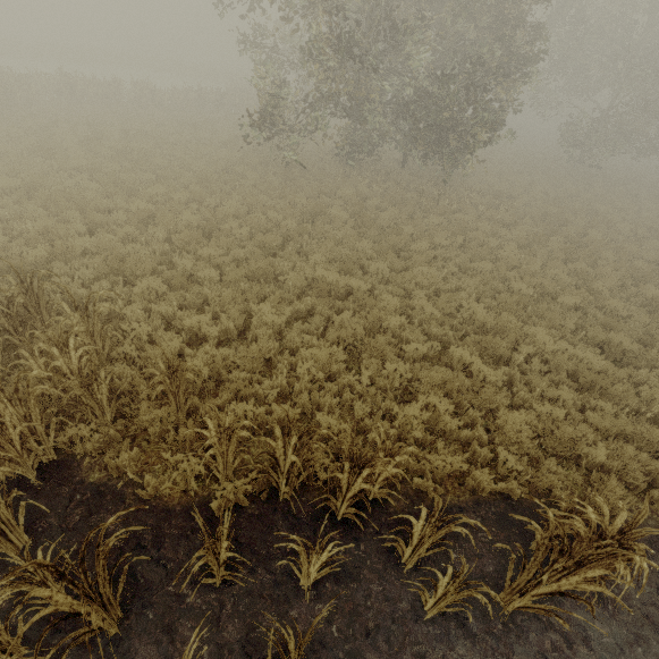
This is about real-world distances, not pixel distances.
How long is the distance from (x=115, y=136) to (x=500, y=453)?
2090cm

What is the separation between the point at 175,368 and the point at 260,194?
11.1 m

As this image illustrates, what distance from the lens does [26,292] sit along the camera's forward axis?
5974 mm

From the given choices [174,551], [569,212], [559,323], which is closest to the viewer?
[174,551]

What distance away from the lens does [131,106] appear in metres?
24.8

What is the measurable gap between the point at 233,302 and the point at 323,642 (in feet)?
20.1

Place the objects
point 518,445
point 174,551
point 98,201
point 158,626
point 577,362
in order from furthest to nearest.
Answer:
point 98,201
point 577,362
point 518,445
point 174,551
point 158,626

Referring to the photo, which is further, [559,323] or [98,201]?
[98,201]

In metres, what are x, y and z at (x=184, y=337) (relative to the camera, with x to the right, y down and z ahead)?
(-2.87, 0.16, 7.12)

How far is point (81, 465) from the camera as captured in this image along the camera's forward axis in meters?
4.94

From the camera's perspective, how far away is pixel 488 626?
13.7ft

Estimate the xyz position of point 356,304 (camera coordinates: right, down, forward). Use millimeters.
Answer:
(629, -575, 8485)

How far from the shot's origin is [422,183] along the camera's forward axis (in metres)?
17.8

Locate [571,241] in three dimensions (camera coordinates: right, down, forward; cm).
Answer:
(993, -363, 1519)

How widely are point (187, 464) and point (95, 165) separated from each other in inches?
568

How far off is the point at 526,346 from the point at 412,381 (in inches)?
122

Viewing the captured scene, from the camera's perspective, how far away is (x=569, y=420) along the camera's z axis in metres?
6.93

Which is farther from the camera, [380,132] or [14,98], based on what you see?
[14,98]

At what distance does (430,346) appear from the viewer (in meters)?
7.98

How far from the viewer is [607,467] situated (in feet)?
19.8

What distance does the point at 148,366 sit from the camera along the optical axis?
5.87 m

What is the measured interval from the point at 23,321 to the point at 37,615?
5214mm
